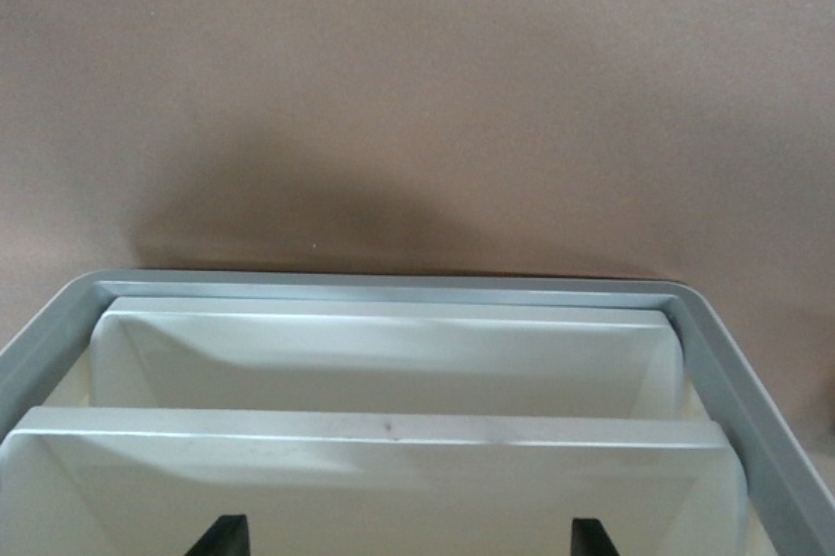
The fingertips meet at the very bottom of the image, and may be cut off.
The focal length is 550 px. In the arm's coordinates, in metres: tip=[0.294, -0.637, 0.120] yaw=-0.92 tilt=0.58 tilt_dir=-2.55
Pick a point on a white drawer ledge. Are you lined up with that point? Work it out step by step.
White drawer ledge: at (370, 428)
Going straight down, the gripper lands at: (417, 462)
Error right in the image ≈ -0.016 m
Error up in the image ≈ 0.010 m
Image right, in the arm's axes = (cos(yaw), sin(yaw)) = (cos(-0.92), sin(-0.92)) = (0.606, -0.796)
Image up, in the arm's axes = (-sin(yaw), cos(yaw)) = (0.796, 0.606)
Move = error right * image right + error up * image up = -0.016 * (0.606, -0.796) + 0.010 * (0.796, 0.606) = (-0.002, 0.019) m
Target = tip + move = (0.294, -0.637) + (-0.002, 0.019) = (0.292, -0.618) m
Distance to move = sqrt((-0.002)^2 + 0.019^2) = 0.019 m
Lined up (within 0.02 m)? 0.019 < 0.02, so yes
